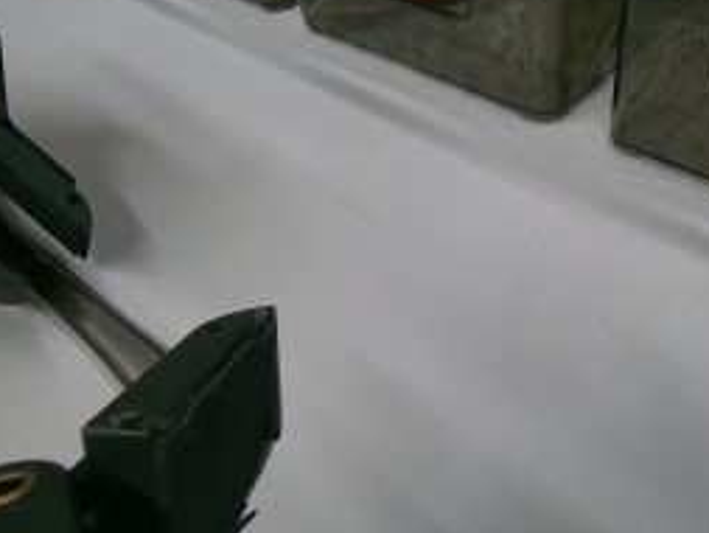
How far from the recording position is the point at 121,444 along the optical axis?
6.4 cm

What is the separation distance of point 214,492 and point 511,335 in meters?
0.105

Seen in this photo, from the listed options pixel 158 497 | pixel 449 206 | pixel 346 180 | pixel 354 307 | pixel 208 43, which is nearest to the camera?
pixel 158 497

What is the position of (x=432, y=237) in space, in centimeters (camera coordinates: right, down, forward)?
(2.5, -0.9, 19.2)

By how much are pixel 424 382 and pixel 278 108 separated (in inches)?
5.93

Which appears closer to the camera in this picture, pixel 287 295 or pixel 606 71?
pixel 287 295

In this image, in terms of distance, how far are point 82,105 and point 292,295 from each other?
6.77 inches

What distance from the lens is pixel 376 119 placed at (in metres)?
0.242

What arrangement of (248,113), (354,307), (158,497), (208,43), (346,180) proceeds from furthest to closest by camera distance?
(208,43) > (248,113) > (346,180) > (354,307) > (158,497)

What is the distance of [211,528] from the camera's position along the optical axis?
0.073 meters

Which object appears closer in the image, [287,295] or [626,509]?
[626,509]

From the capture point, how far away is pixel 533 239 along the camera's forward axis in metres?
0.182

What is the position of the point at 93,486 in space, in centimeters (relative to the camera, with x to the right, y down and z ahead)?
(-2.6, 2.3, 6.6)

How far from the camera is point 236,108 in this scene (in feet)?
0.884

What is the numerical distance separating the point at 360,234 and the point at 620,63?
0.098m

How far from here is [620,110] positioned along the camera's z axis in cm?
19.2

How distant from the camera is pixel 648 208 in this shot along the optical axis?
179 millimetres

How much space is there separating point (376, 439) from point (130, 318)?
0.092m

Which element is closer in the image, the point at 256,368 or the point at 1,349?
the point at 256,368

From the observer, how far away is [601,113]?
21.5cm

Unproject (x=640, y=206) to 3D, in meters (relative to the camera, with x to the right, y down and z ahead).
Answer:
(0.089, -0.019, 0.181)

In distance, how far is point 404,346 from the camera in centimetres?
16.6

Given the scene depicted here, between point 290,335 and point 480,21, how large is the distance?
128mm
